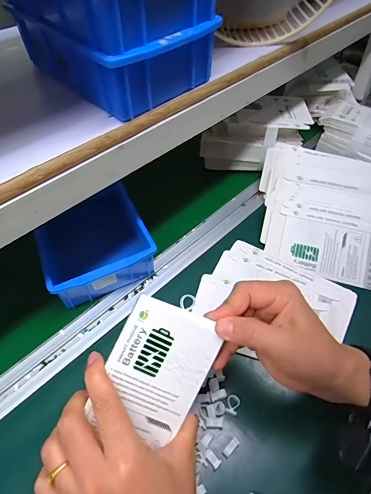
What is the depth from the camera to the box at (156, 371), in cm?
26.6
